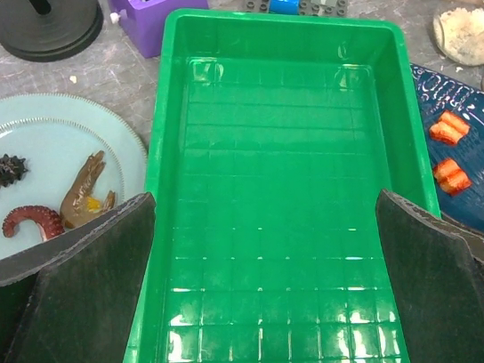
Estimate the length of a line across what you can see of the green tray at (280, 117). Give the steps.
True size ≈ 24.3 cm
Edges: (147, 185), (438, 207)
Size in the image = √((438 - 147)² + (207 - 185)²) = 292 px
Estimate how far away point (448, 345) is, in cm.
9.1
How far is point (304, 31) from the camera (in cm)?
40.6
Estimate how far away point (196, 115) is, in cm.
40.4
